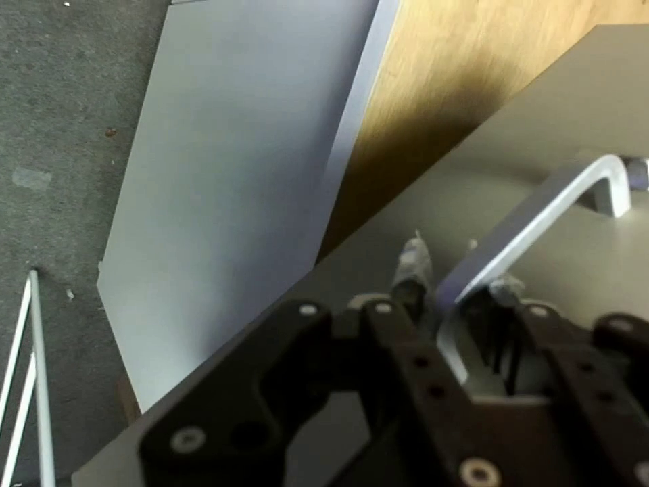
**Question:** Now determine: the handle at column 526, row 230 or pixel column 647, row 431, which is farther from the camera?
**Answer:** handle at column 526, row 230

**Question:** What's the distance from my viewpoint to pixel column 462, row 253 (metres)? Leave out the unit.
**Answer:** 0.181

**Question:** 0.07 meters: is pixel column 485, row 356 farther than that from the camera?
**Answer:** yep

**Question:** What depth does the camera see pixel column 491, row 385 at (metres)? Leave out the unit.
**Answer:** 0.138

